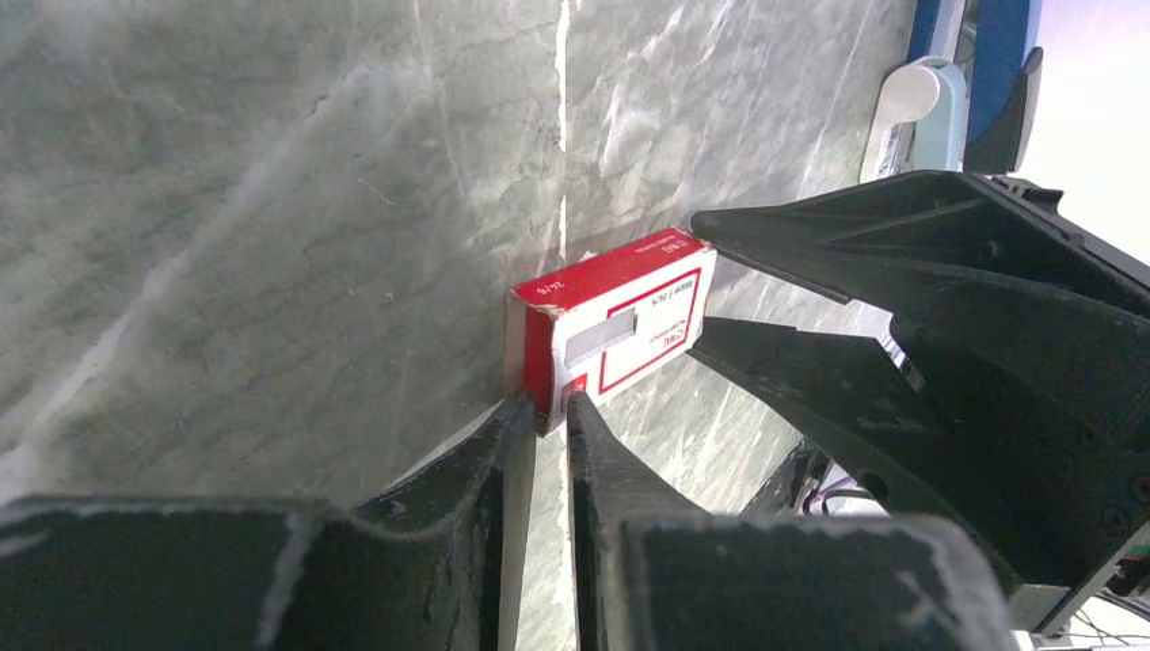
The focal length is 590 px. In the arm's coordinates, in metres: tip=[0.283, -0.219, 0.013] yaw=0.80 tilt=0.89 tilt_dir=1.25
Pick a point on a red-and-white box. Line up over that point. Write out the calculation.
Red-and-white box: pixel (605, 318)
Where the gripper would land: (516, 378)
Gap right in the image ≈ 0.017 m
Gap up in the image ≈ 0.017 m
Image right, in the arm's axes = (cos(yaw), sin(yaw)) = (cos(0.80), sin(0.80)) = (0.697, 0.717)
Image up, in the arm's axes = (-sin(yaw), cos(yaw)) = (-0.717, 0.697)
Move = gap right * image right + gap up * image up = 0.017 * (0.697, 0.717) + 0.017 * (-0.717, 0.697) = (0.000, 0.024) m
New position = tip + move = (0.283, -0.219) + (0.000, 0.024) = (0.283, -0.195) m
Length of the move = sqrt(0.000^2 + 0.024^2) = 0.024 m
Lined up before moving (within 0.02 m)? 0.024 >= 0.02, so no
